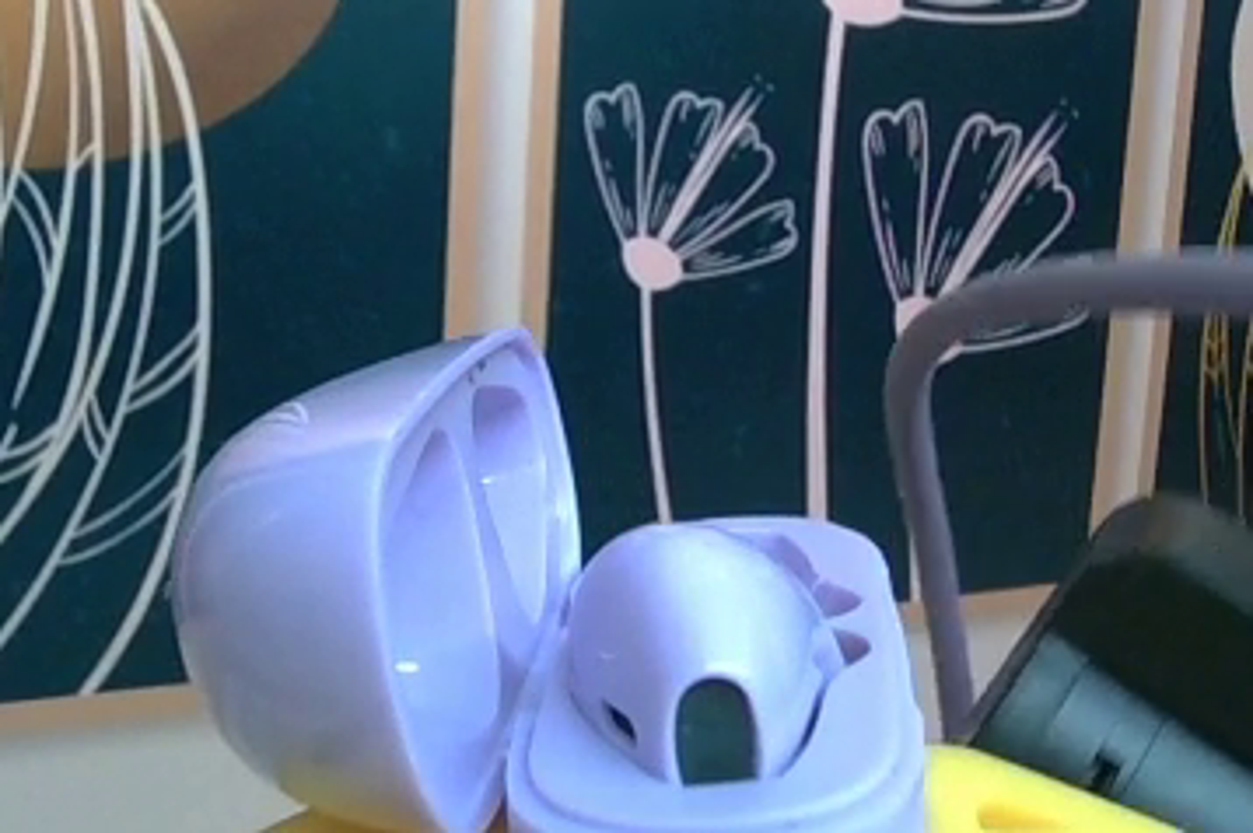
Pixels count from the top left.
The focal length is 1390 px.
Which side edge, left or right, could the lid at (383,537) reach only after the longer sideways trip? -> right
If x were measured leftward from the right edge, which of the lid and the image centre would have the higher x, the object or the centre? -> the object
